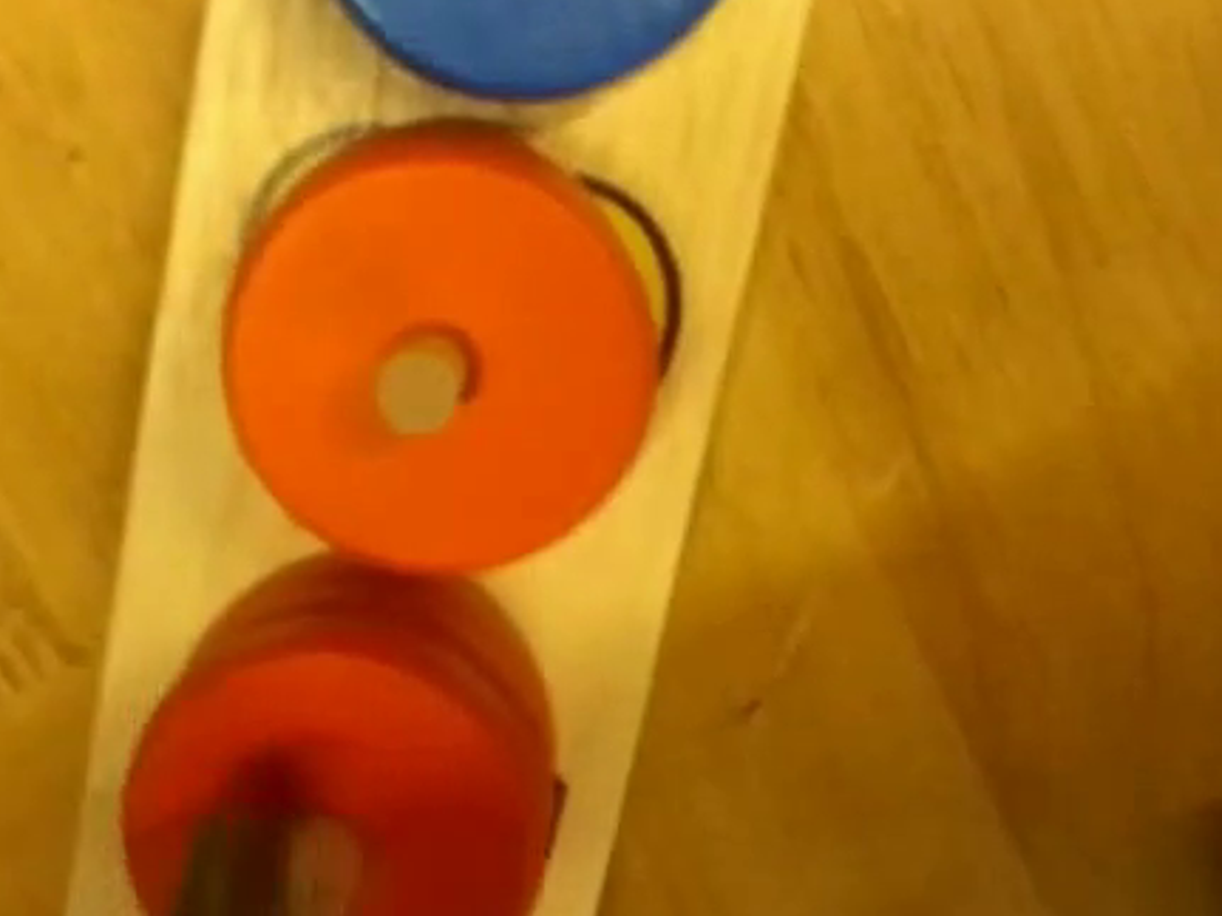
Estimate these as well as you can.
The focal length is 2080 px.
Measured across, the orange round block located at x=435, y=307 comes to 1.4 in.
